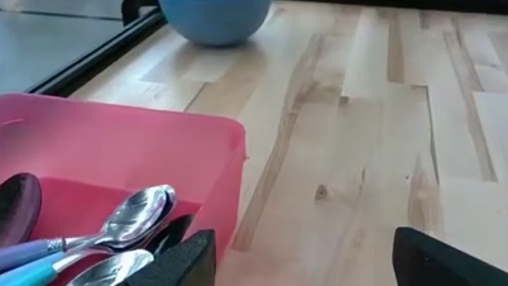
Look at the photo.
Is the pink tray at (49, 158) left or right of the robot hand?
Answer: Left, judging by the image.
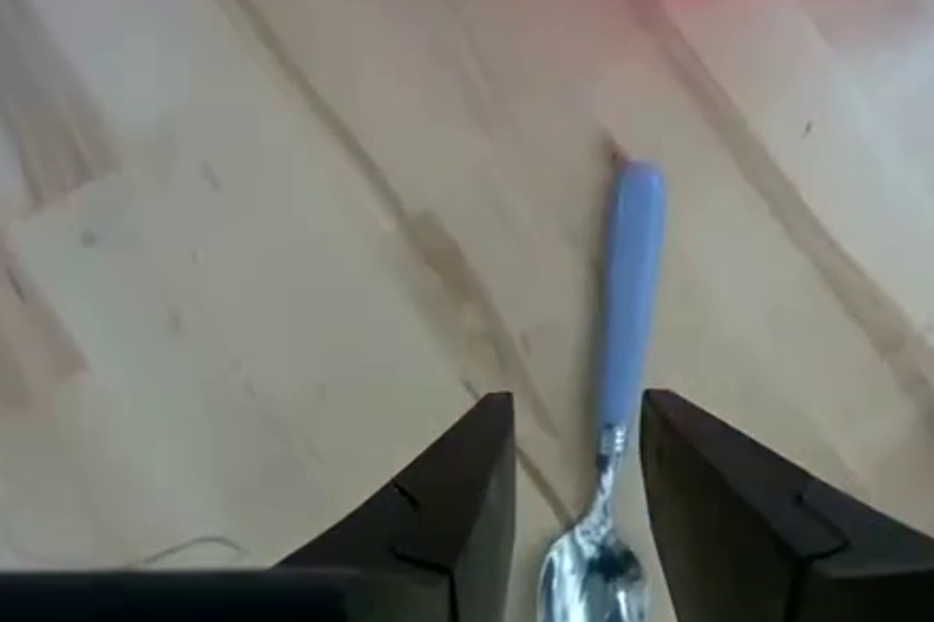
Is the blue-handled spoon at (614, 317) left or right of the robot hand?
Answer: Right, judging by the image.
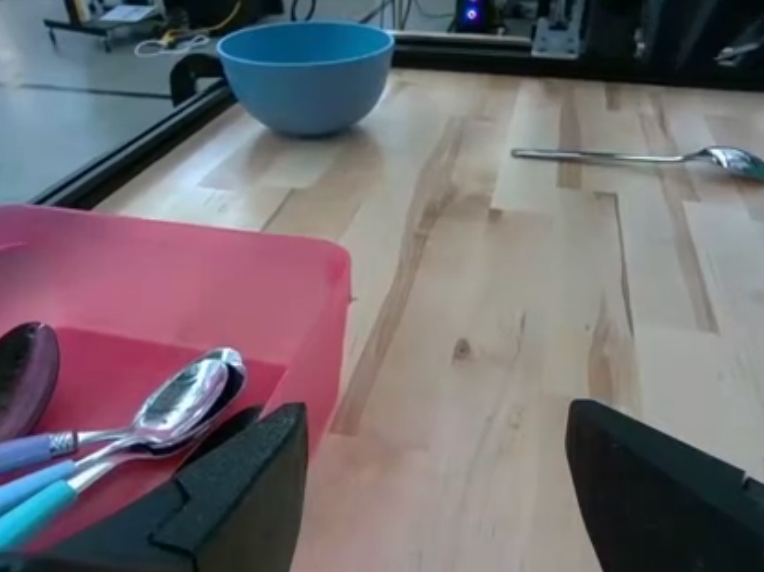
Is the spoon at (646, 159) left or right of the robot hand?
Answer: Right, judging by the image.
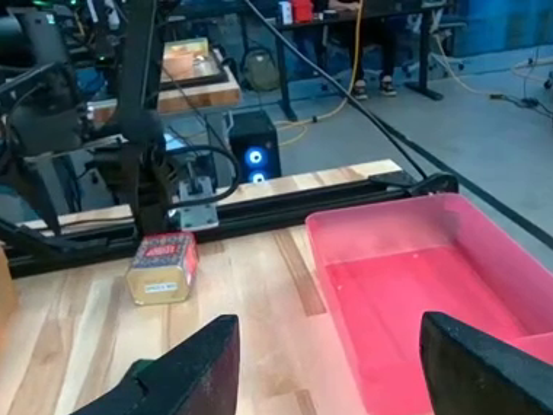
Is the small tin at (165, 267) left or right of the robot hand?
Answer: Left, judging by the image.
